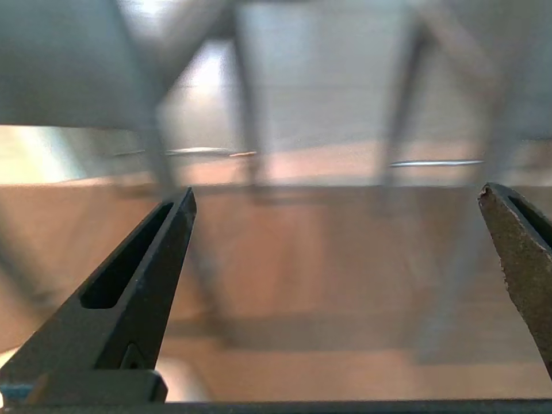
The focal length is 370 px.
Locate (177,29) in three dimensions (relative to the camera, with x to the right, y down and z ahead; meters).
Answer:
(-0.119, -0.219, 0.468)

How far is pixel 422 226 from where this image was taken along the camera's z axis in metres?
0.944

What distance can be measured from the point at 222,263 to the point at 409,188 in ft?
1.856

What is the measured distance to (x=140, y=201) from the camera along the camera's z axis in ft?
3.508

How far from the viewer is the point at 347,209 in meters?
1.004

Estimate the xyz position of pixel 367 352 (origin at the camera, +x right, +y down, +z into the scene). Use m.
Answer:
(0.188, 0.297, 0.734)

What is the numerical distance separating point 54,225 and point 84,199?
0.103m

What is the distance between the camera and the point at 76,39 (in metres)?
0.331

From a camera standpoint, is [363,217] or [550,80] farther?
[363,217]

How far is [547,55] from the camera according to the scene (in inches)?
11.56

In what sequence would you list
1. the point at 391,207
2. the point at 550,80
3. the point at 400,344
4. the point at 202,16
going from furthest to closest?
the point at 391,207 > the point at 400,344 > the point at 202,16 > the point at 550,80

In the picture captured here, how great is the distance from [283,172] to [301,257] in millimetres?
316

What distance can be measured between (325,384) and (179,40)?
62.9 cm

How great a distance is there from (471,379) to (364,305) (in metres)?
0.251

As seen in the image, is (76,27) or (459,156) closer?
(76,27)

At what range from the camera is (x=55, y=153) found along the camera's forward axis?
1.074 metres

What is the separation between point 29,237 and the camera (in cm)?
100.4

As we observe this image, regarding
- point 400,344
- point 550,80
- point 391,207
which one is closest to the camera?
point 550,80

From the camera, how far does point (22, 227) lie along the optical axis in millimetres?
1031

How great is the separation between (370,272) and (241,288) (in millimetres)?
305

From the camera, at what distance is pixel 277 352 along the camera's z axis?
29.61 inches

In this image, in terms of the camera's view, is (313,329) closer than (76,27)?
No

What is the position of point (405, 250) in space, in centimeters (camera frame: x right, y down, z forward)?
(32.4, 10.9, 89.6)
